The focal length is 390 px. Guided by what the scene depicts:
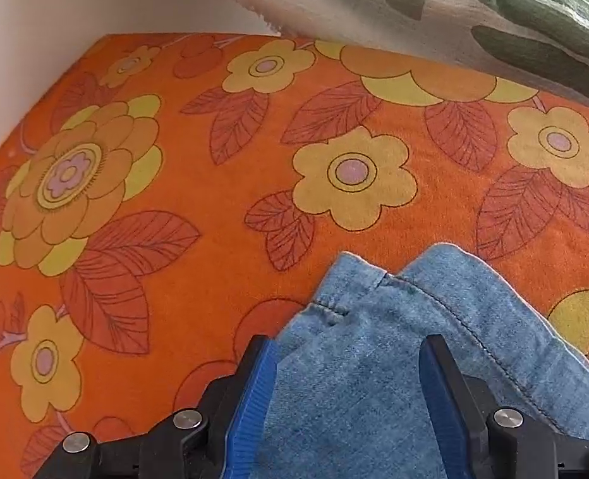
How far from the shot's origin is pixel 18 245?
0.773 ft

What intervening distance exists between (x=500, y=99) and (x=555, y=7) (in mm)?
91

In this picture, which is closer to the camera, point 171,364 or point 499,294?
point 499,294

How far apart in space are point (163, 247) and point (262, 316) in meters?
0.071

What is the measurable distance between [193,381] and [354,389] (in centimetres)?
7.3

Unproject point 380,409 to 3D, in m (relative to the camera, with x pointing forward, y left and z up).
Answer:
(0.129, -0.030, -0.062)

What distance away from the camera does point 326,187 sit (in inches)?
7.73

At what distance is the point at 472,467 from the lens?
0.058 meters

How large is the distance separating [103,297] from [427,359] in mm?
172

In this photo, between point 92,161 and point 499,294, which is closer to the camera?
point 499,294

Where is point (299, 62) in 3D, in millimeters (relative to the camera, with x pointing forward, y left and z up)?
(258, -1, 127)

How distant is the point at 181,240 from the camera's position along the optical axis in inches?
7.89

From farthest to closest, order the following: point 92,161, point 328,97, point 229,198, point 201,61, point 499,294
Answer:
point 201,61 → point 92,161 → point 328,97 → point 229,198 → point 499,294

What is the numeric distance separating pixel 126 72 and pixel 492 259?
1.105 ft

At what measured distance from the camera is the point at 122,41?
35.9cm

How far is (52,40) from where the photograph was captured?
1.083ft

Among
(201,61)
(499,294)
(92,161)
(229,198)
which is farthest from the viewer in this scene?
(201,61)

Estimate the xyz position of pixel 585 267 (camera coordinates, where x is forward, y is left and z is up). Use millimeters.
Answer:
(143, -135, -13)

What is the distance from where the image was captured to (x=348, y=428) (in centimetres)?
12.8

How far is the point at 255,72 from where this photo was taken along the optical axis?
0.863 feet

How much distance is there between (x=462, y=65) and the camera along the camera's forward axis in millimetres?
255

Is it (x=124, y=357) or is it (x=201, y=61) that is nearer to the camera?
(x=124, y=357)

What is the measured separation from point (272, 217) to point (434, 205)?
3.16 inches
